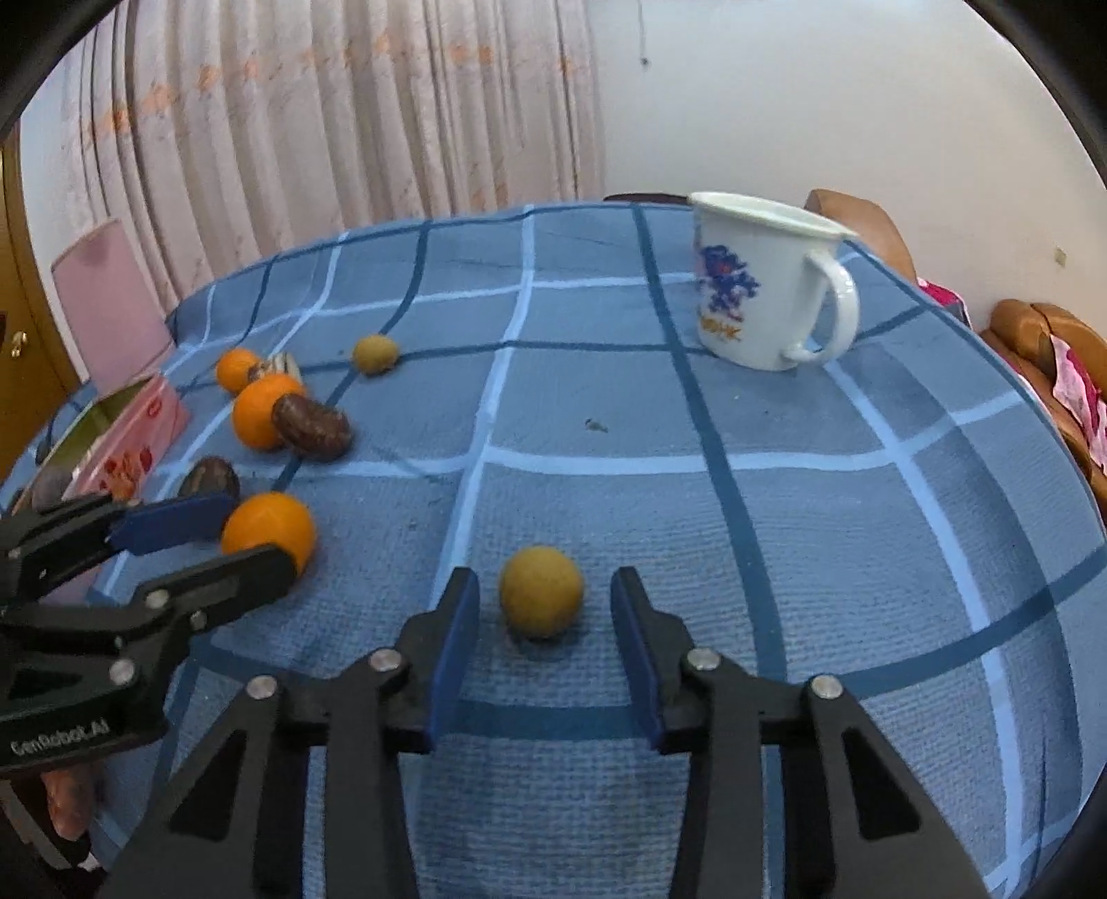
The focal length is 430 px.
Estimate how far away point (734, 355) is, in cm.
22.9
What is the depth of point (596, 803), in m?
0.09
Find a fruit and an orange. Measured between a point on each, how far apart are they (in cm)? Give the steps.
Fruit: pixel (540, 579), depth: about 11.3 cm
Orange: pixel (278, 519), depth: about 13.0 cm
Gap across the image: about 9.4 cm
Depth gap = 13.0 - 11.3 = 1.7 cm
Total distance = sqrt(gap across the image^2 + depth gap^2) = sqrt(9.4^2 + 1.7^2) = 9.6 cm
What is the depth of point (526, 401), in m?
0.21
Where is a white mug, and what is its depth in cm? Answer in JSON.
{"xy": [766, 263], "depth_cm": 17.9}
